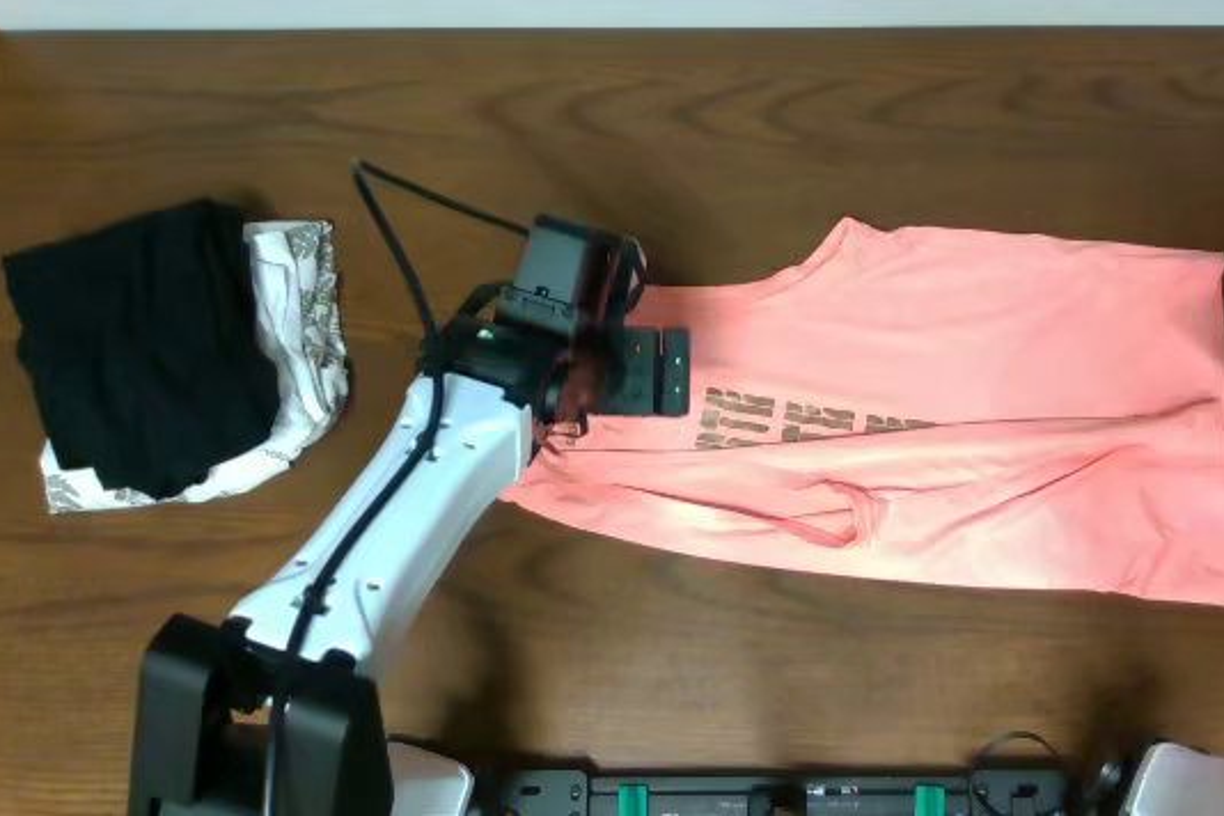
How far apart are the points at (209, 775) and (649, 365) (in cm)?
38.9
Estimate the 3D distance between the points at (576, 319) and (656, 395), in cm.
13.6
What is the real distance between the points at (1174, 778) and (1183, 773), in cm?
1.0
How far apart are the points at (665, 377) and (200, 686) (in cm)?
40.6
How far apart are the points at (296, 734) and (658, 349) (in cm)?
39.3
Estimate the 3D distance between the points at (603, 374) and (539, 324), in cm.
8.6
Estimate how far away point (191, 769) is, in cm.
42.6
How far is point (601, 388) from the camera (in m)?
0.707
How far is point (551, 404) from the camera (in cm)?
58.1
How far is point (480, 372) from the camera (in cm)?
56.0
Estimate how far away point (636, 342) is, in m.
0.743
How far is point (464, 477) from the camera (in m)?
0.515
